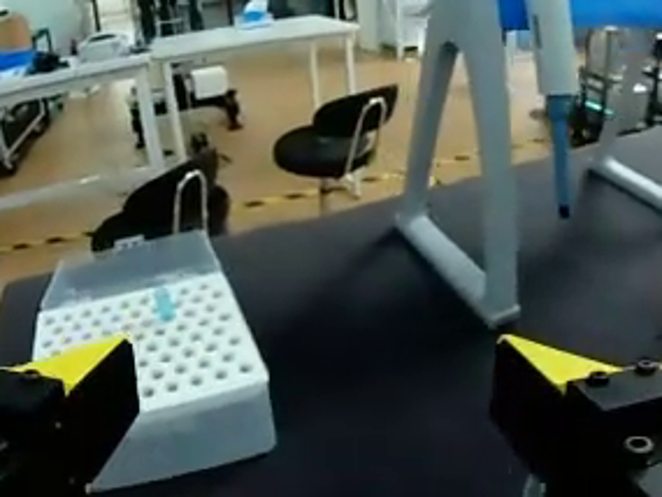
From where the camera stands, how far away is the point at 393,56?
177.21 inches

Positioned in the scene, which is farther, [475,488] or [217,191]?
[217,191]

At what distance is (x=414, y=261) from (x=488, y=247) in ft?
0.343

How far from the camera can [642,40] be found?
42.3 centimetres

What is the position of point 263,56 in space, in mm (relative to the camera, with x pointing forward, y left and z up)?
(4841, 702, 1987)

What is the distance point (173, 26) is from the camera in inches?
109.93

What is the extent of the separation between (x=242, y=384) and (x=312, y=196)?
1.991m

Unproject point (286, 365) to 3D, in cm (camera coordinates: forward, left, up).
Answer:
(33.6, 3.0, -8.2)

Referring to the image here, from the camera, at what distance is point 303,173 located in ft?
4.827

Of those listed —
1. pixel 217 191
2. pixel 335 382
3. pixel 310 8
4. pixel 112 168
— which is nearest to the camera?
pixel 335 382

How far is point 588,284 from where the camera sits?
1.258 feet

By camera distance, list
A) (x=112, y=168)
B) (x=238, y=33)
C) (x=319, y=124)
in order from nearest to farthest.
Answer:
1. (x=319, y=124)
2. (x=238, y=33)
3. (x=112, y=168)

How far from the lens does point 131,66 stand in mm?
1498

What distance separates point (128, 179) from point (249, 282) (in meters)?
1.816

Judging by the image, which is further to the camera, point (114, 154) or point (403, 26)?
point (403, 26)

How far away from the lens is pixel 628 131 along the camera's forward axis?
2380 millimetres

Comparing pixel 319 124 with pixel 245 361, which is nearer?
pixel 245 361

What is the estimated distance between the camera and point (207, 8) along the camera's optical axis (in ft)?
16.982

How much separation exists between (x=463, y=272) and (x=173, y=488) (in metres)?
0.269

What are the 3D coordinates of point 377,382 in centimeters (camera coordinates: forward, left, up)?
(32.1, -3.1, -9.0)

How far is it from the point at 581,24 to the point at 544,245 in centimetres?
20.5

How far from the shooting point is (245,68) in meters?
4.407

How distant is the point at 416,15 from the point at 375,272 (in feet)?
15.007
